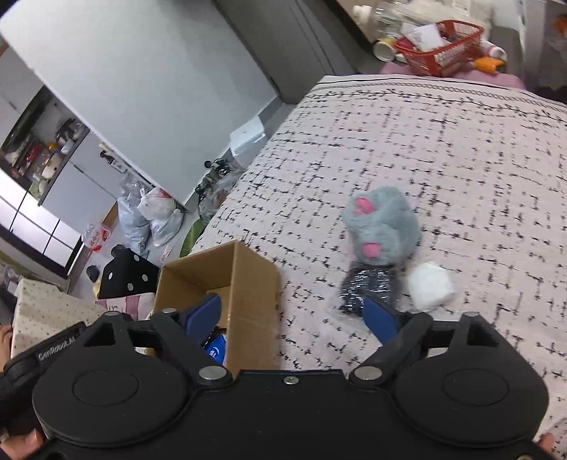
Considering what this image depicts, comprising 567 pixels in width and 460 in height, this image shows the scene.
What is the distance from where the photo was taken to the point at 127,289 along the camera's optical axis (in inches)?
40.41

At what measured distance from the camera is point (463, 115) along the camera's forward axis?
1.059 ft

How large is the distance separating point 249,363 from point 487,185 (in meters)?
0.343

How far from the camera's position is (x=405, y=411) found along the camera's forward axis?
0.134ft

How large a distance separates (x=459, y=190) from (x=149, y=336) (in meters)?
0.341

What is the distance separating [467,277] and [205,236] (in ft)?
1.379

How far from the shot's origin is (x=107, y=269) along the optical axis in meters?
1.158

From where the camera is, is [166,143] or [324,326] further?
[166,143]

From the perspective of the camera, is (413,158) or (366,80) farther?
(366,80)

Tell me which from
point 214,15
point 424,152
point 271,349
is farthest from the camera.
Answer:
point 214,15

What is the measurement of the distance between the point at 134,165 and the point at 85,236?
51.48 inches

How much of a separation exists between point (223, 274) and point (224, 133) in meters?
1.231

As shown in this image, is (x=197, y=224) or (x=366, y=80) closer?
(x=366, y=80)

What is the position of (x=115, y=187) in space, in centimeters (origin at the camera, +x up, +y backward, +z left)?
(42.1, -202.1, 161.2)

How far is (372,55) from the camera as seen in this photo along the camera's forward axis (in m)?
0.580

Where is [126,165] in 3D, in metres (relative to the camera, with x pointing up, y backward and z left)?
(0.389, -1.281, 0.950)

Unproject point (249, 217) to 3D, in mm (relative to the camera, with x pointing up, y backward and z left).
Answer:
(26, -440, 70)

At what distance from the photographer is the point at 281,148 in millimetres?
490

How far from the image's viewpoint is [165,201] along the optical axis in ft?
4.257

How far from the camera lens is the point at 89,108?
33.00 inches

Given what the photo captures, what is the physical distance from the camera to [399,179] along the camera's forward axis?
0.337 m

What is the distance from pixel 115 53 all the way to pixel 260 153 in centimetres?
104.4

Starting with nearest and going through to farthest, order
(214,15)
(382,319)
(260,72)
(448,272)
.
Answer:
(382,319)
(448,272)
(214,15)
(260,72)
